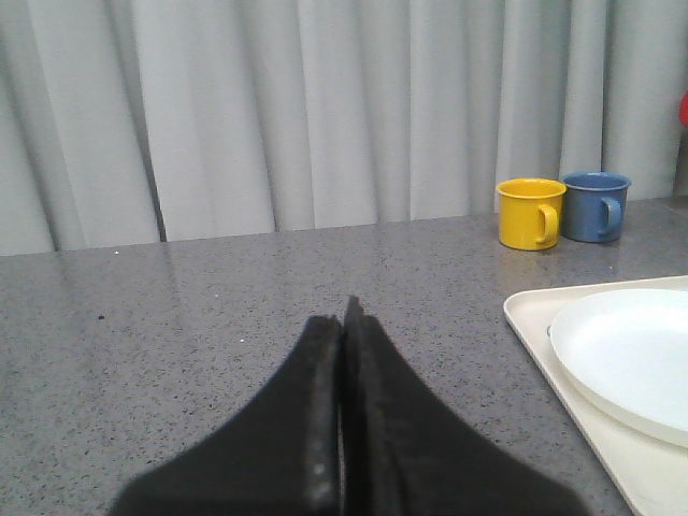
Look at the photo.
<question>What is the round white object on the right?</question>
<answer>A plate.</answer>
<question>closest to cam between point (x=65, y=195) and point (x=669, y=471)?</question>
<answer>Point (x=669, y=471)</answer>
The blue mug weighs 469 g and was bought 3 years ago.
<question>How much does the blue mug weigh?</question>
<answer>The blue mug weighs 469 g.</answer>
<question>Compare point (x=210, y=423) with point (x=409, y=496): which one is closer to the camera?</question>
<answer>Point (x=409, y=496)</answer>
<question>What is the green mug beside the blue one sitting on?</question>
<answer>The mug is yellow, not green; it's on the dark speckled surface.</answer>
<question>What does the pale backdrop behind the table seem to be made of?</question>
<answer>It seems to be made of fabric, hanging in folds like a curtain.</answer>
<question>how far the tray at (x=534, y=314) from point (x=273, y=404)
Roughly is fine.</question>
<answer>About 18 inches</answer>
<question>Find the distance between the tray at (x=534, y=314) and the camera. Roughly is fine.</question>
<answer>About 19 inches</answer>
